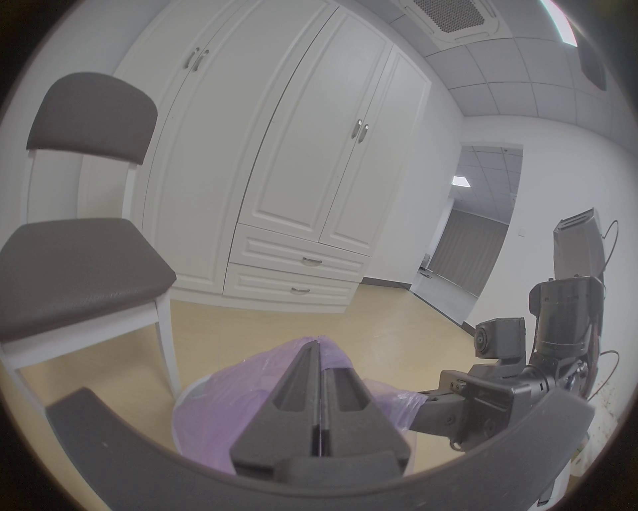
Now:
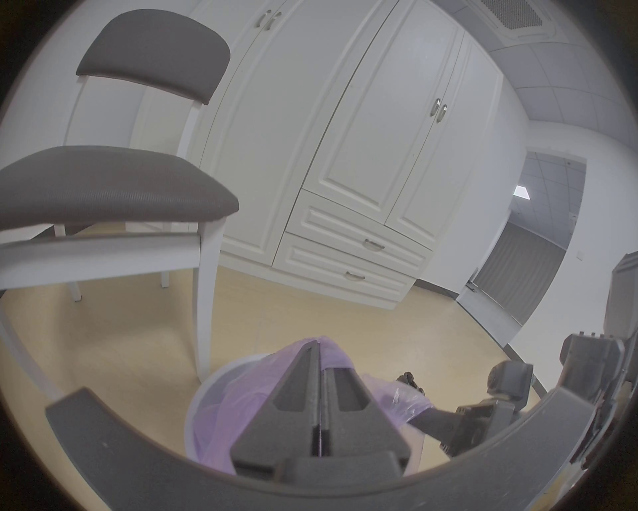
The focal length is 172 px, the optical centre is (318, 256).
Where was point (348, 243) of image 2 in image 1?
[287, 263]
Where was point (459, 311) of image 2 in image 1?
[413, 300]
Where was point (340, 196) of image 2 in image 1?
[273, 224]
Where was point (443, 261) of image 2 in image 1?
[390, 258]
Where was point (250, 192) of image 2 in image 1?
[192, 231]
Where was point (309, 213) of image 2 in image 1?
[248, 243]
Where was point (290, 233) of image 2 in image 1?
[234, 263]
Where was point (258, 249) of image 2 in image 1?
[207, 280]
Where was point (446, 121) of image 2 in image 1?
[368, 139]
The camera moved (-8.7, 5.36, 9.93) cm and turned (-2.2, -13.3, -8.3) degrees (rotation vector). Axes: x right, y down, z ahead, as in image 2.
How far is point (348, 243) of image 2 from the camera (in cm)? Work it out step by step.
Same point in image 1: (287, 263)
Lens distortion: small
Without the rotation = (287, 263) rotated by (2.2, 13.3, 8.3) degrees = (327, 255)
Disparity in x = 327 - 348 = -21 px
Pixels from centre = 327 - 318 = 9 px
Depth = (focal length * move right - pixels from centre * move ahead) / disparity = (172 * (-8.7) - 9 * 9.93) / (-21) = (-1496.4 - 89.37) / (-21) = -1585.77 / (-21) = 75.5 cm
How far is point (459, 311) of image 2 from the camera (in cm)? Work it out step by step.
Same point in image 1: (413, 300)
Lens distortion: too large to triangulate
Depth ≈ 161.3 cm
